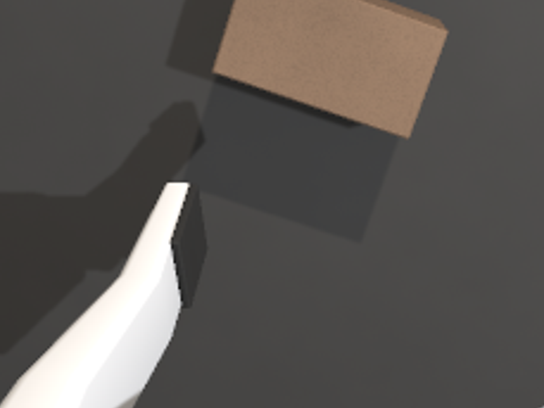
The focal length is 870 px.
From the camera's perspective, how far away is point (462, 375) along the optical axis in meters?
0.396

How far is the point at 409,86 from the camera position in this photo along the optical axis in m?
0.310

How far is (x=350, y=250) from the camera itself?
385mm

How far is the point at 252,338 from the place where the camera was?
0.402 metres

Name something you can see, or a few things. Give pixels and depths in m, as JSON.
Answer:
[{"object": "box", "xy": [329, 46], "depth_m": 0.310}]

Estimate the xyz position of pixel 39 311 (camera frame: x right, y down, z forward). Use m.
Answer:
(-0.100, 0.047, 0.410)

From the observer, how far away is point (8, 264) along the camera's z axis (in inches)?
15.95

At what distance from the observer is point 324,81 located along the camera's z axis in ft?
1.029

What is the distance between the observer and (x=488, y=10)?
34.7cm

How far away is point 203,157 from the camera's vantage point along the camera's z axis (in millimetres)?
380
